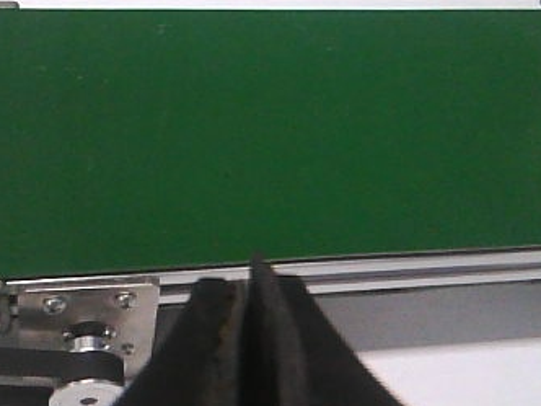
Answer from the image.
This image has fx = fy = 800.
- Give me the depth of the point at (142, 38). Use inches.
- Roughly 14.4 inches from the viewpoint.
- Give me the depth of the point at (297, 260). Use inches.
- Roughly 11.8 inches from the viewpoint.
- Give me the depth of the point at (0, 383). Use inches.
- Roughly 11.2 inches from the viewpoint.
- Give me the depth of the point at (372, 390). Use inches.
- Roughly 3.4 inches from the viewpoint.
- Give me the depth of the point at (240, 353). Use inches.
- Roughly 4.2 inches from the viewpoint.
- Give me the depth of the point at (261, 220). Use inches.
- Roughly 12.2 inches from the viewpoint.
